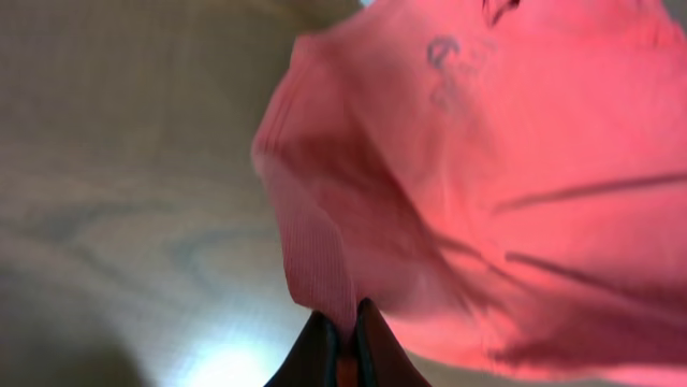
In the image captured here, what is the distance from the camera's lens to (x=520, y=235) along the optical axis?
322 millimetres

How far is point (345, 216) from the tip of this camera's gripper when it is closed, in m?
0.188

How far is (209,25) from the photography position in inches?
11.79

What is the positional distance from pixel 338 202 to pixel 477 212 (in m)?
0.129

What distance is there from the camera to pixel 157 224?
0.273 m

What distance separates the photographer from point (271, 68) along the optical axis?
12.04 inches

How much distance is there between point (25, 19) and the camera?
0.271 m

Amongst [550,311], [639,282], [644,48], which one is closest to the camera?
[550,311]

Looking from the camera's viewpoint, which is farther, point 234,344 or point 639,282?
point 639,282

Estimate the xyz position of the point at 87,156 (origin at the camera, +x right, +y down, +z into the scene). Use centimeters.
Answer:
(-20.2, -2.9, 26.9)

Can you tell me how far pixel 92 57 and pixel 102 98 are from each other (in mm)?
35

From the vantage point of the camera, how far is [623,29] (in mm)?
376

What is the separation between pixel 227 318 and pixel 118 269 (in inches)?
3.55

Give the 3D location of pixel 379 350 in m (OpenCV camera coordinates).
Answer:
(0.006, 0.030, 0.066)

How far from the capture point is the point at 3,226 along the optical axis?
0.829ft

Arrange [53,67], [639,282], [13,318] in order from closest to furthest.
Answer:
[13,318] < [53,67] < [639,282]

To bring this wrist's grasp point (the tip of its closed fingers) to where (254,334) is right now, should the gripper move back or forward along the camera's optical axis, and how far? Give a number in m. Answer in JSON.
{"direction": "forward", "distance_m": 0.182}

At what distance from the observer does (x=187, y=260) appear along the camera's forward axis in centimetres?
27.4

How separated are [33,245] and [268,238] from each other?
170 mm

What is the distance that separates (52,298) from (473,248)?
33.6cm

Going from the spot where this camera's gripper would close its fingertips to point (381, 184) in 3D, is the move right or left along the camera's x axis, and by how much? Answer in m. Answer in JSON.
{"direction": "right", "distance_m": 0.032}

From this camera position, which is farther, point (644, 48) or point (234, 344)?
point (644, 48)

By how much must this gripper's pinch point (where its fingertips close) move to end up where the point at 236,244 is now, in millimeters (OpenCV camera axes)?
(-88, 7, 188)

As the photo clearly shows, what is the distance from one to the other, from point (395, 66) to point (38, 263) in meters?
0.327

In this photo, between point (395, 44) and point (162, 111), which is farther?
point (395, 44)

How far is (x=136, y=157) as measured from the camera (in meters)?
0.276

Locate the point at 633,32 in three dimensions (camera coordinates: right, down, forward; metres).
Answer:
(0.317, -0.177, 0.380)
